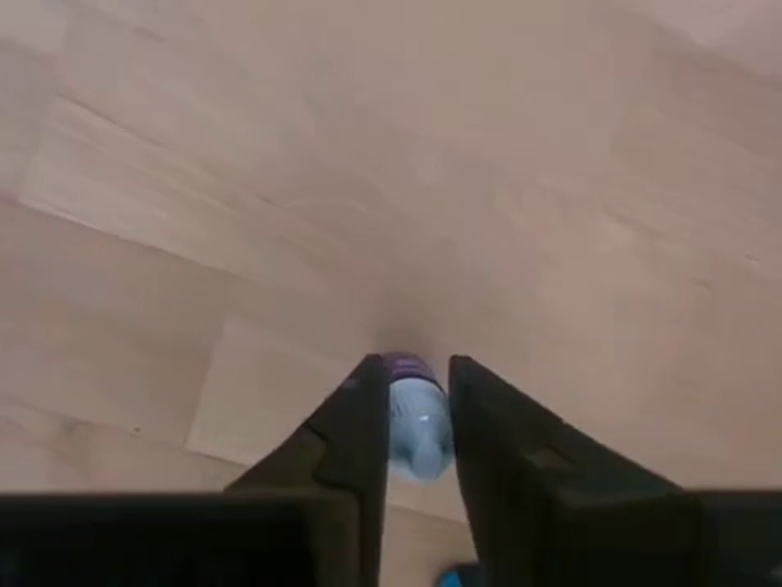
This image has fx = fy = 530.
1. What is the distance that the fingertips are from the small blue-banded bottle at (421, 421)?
1.8 centimeters
